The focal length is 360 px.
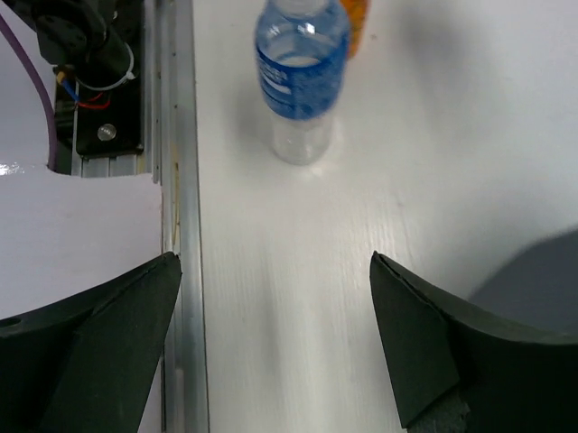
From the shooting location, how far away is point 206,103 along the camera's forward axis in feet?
1.272

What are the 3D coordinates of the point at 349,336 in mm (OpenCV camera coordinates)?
(56, 105, 326)

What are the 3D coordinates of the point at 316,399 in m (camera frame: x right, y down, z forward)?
(0.024, 0.159, 0.315)

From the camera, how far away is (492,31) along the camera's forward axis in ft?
1.294

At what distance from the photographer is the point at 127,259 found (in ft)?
1.145

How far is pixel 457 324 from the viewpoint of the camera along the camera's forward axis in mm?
77

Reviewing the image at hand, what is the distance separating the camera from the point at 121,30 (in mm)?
402

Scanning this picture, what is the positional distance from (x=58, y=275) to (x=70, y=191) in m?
0.088

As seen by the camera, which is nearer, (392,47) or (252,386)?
(252,386)

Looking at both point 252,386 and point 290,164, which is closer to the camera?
point 252,386

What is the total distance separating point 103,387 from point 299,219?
0.273 metres

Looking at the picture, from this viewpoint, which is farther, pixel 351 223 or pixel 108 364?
pixel 351 223

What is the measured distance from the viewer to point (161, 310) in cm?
12.9

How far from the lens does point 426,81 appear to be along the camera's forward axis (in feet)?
1.257

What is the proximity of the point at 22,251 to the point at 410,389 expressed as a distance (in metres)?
0.398

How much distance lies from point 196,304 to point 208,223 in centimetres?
8.0

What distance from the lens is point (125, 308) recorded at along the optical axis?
4.00 inches

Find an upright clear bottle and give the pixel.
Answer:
(301, 77)
